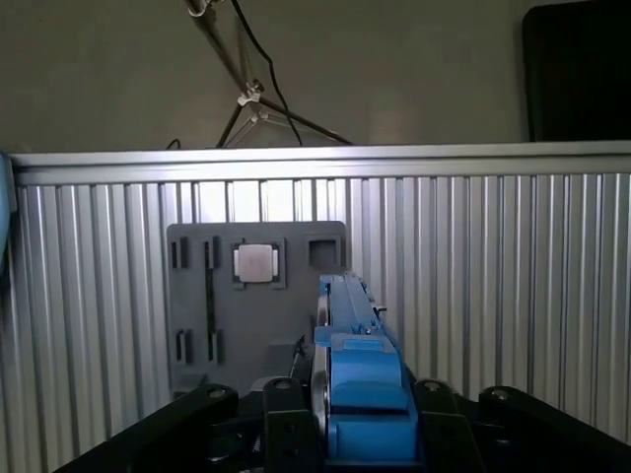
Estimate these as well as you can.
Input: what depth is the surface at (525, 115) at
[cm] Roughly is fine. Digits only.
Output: 123
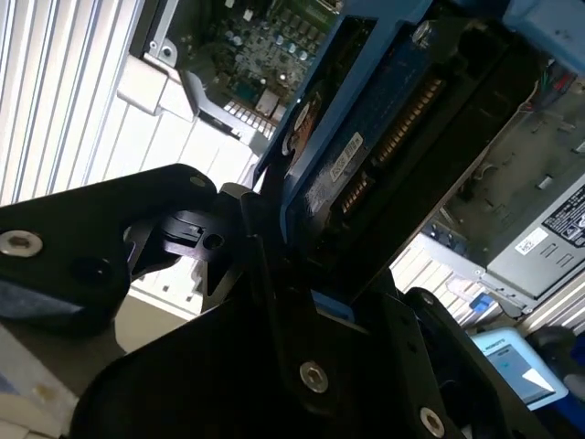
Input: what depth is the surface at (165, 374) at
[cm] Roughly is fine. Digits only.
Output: 6
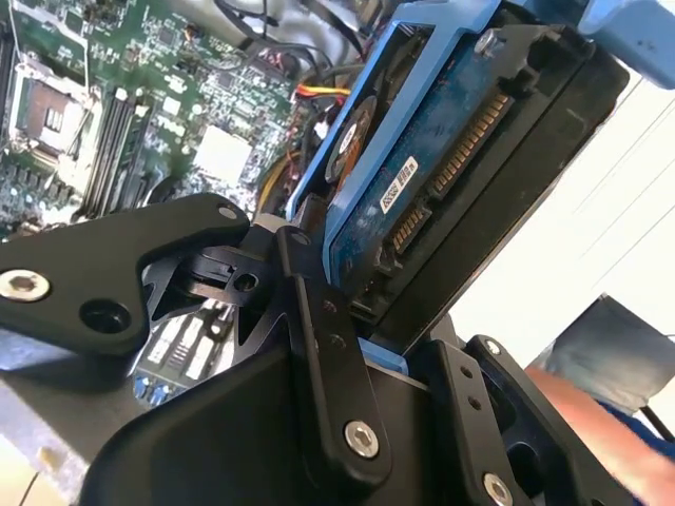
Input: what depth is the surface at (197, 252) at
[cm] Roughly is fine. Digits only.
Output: 10
